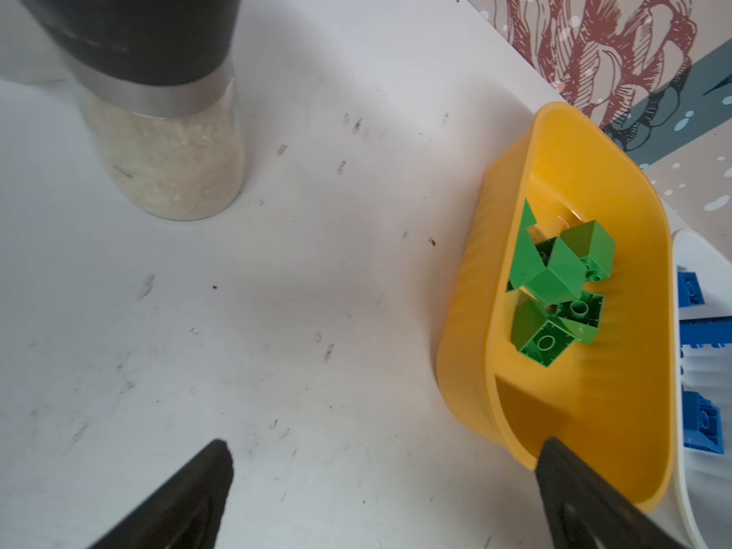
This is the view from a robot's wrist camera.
Query: Picture the camera frozen in place: which way must the blue lego at 702,428 move to reach the horizontal centre of the image?
Result: Left.
Query: Compared with the yellow tub at 600,401, is the gripper farther left?
Result: Yes.
